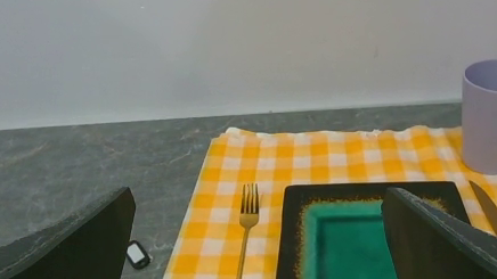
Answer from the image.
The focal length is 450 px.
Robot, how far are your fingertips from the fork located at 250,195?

44 centimetres

